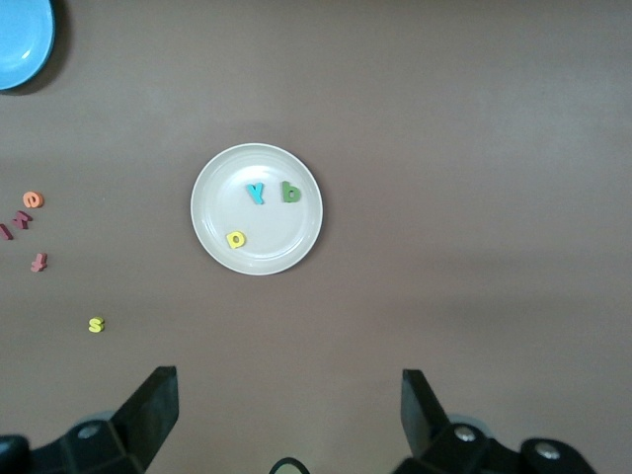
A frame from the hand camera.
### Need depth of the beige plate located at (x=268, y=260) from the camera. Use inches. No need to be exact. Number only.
24

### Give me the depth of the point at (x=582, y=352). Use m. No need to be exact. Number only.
0.62

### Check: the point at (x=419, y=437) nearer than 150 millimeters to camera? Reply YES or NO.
YES

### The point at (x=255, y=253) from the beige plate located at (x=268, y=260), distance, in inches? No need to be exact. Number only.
1

